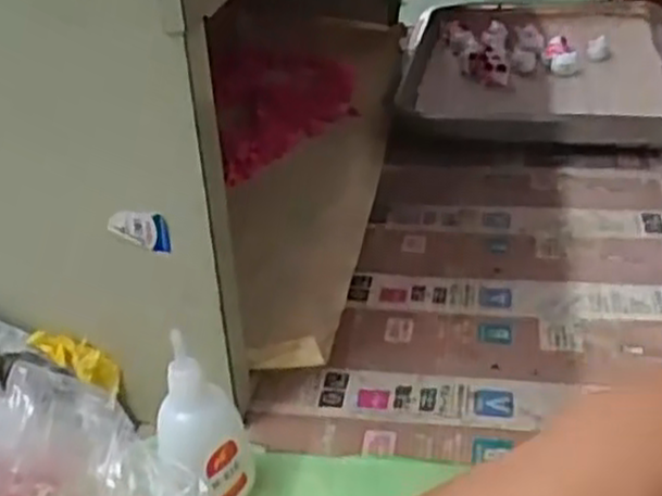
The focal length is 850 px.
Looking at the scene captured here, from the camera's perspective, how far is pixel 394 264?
21.65 inches

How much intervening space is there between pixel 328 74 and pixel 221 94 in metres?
0.10

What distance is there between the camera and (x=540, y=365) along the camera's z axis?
0.46 m

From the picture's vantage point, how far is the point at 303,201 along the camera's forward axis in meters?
0.60

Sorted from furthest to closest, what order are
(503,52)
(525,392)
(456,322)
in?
(503,52), (456,322), (525,392)

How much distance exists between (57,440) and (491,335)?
24.3cm

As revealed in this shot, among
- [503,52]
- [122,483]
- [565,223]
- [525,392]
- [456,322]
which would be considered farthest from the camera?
[503,52]

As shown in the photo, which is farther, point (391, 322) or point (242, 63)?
point (242, 63)

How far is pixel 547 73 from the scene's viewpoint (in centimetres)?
74.2

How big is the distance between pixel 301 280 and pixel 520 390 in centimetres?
15.3

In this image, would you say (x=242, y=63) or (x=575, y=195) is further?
(x=242, y=63)

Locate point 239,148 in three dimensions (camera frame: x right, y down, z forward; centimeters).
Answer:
(-7.3, -8.0, 67.1)

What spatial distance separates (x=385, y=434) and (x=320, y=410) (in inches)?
1.57

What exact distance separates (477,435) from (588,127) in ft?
0.94

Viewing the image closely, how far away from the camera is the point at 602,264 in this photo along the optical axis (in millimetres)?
528

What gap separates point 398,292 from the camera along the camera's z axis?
0.53 metres

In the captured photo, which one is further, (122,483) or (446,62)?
(446,62)

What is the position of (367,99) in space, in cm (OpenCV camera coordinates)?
(3.2, -12.7, 71.8)

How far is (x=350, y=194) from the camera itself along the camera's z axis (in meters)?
0.61

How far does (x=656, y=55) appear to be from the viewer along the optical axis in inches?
28.60

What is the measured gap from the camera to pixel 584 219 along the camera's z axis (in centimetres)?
56.9

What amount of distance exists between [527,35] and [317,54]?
198mm

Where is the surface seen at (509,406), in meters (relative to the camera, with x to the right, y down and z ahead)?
(0.090, 0.080, 0.437)
